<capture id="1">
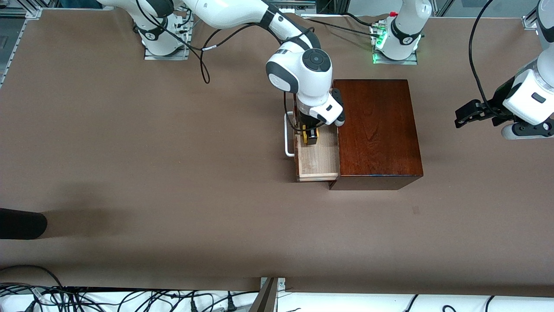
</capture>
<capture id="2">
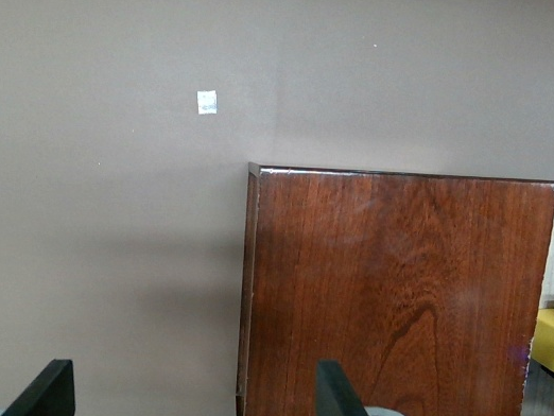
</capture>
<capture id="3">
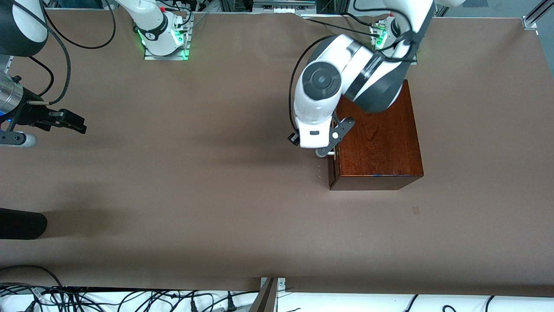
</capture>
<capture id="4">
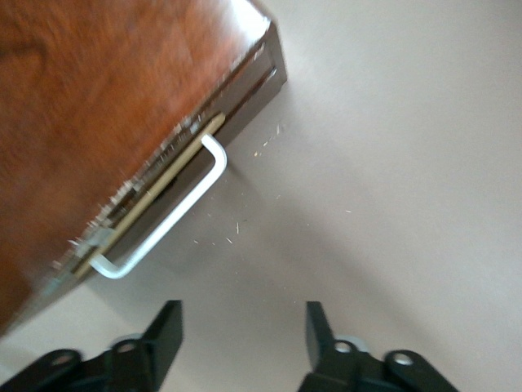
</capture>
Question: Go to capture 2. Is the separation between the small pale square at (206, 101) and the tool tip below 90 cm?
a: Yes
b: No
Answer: a: Yes

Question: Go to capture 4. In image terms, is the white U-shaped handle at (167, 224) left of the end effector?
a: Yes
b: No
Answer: a: Yes

